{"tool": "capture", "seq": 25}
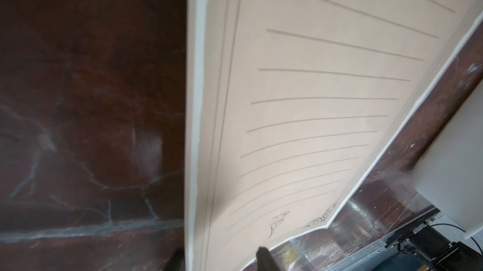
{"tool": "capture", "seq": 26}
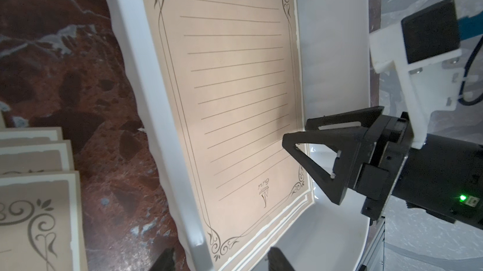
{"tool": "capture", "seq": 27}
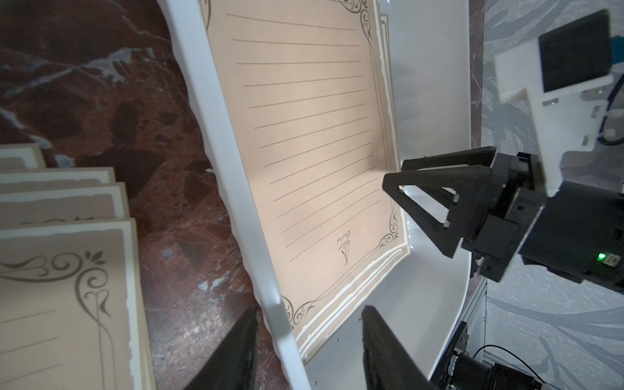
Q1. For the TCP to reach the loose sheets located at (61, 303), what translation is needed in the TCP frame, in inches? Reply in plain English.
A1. The move is 4.4 inches left, 0.2 inches up and 0.1 inches forward.

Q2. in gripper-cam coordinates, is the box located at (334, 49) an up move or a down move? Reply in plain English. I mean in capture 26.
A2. Camera frame says up.

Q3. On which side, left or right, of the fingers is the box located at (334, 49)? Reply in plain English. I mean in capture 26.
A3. Pretty sure it's right.

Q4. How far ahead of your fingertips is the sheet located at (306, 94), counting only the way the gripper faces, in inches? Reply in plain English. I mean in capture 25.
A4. 1.1 inches more.

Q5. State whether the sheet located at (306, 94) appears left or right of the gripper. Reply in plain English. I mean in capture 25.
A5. Right.

